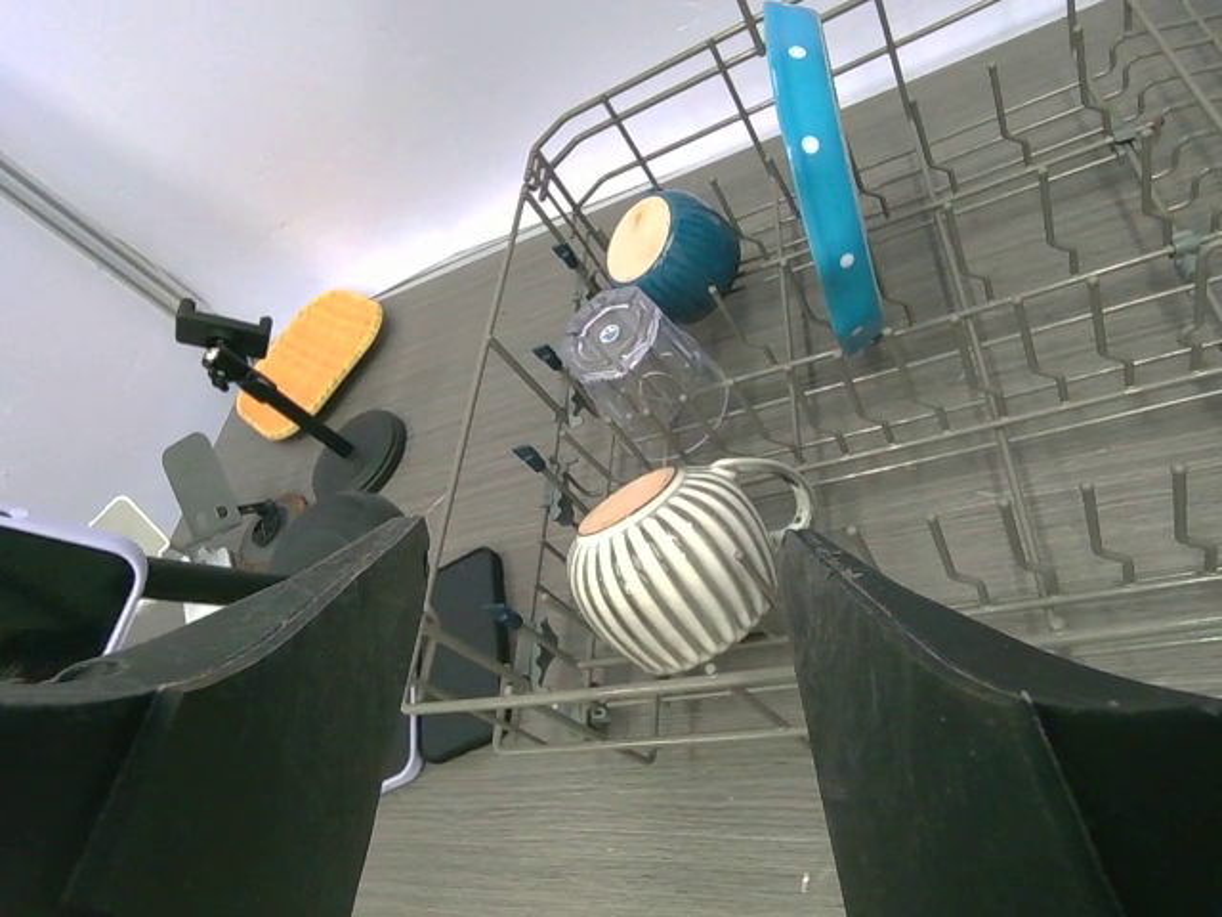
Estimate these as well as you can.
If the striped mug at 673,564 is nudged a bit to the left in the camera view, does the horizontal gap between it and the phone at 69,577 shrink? yes
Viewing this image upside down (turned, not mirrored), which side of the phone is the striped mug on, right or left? left
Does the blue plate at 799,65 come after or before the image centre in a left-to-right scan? after
